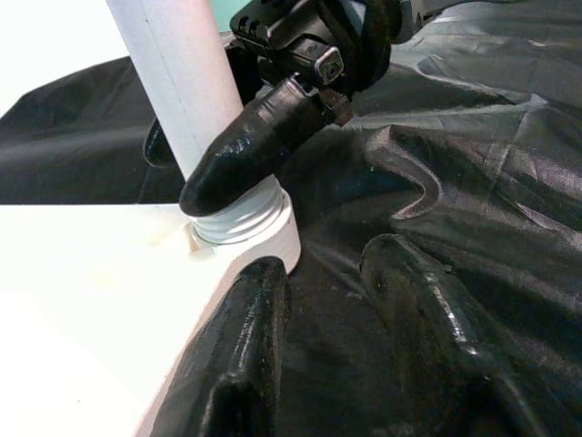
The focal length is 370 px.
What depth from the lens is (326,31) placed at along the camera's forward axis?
146 mm

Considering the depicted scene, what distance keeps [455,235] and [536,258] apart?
0.121 feet

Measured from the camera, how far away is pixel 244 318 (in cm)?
6.8

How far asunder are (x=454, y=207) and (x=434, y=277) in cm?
14.4

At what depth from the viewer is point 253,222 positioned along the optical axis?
167 millimetres

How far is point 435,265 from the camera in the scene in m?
0.078

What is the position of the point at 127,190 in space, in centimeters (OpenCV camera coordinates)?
(-12.7, -2.2, 27.8)

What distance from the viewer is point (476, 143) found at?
23.3 cm

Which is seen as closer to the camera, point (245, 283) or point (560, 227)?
point (245, 283)

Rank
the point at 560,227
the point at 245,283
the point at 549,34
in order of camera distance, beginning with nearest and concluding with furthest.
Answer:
1. the point at 245,283
2. the point at 560,227
3. the point at 549,34

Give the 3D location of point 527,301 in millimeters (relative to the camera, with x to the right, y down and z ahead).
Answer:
(100, 35, 158)

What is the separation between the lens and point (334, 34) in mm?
147

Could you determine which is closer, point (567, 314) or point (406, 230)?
point (567, 314)

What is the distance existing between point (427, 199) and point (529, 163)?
6.4 centimetres

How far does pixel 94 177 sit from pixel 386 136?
0.232 meters

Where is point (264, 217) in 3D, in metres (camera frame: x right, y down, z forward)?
(-0.014, -0.001, 0.169)

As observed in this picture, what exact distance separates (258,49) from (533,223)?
0.514ft

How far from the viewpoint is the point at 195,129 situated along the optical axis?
0.148 metres

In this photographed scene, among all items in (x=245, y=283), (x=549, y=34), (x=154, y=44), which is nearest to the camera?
(x=245, y=283)

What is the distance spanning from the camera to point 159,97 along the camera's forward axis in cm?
14.6

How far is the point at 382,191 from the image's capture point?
0.220m

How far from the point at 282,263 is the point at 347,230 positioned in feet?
0.393

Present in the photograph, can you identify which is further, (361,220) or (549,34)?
(549,34)
